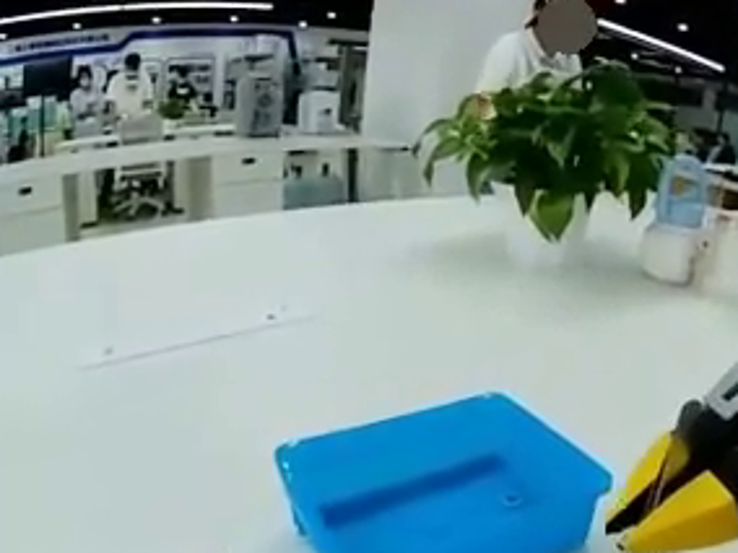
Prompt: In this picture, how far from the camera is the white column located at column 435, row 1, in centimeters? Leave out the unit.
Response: 275.6

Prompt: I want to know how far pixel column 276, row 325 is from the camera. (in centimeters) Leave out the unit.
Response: 62.1

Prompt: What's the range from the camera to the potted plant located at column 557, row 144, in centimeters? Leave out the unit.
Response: 69.8

